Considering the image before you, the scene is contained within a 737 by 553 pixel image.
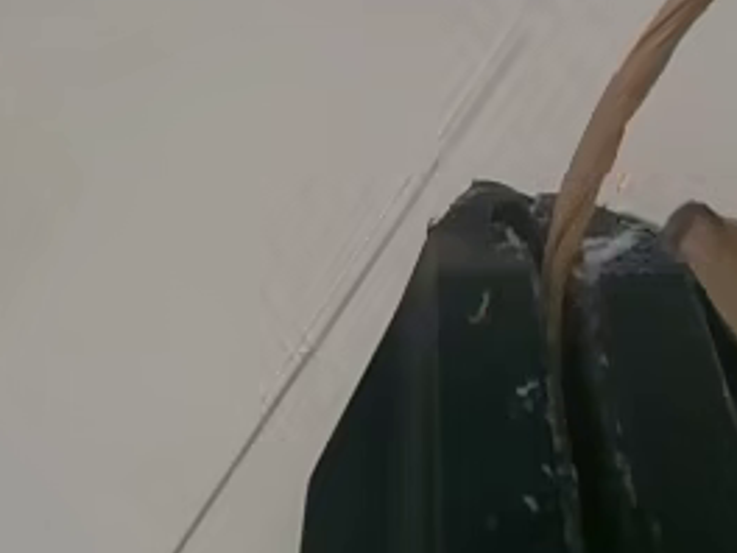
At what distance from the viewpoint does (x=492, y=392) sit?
6.7cm

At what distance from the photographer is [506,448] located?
6.3 cm

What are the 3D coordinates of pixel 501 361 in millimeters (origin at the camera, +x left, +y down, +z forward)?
(-8, 5, 68)

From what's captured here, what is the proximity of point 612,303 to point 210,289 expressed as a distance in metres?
0.304

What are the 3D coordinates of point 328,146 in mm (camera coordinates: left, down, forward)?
(15, -48, 405)

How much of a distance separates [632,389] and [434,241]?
0.020 metres

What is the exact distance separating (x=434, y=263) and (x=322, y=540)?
0.071 ft

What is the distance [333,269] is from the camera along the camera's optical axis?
1.186 ft

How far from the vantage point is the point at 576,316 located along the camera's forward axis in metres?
0.072

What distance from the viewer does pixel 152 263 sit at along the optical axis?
0.382 metres

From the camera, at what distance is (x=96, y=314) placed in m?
0.372

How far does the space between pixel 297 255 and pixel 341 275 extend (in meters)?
0.019

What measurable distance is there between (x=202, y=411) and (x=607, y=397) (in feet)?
0.908

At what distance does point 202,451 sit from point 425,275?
0.256 m

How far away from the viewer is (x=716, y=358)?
68 millimetres

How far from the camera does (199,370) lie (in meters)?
0.345

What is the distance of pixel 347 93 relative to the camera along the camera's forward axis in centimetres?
42.3

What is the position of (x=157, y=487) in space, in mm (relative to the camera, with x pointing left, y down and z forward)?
(58, 58, 319)
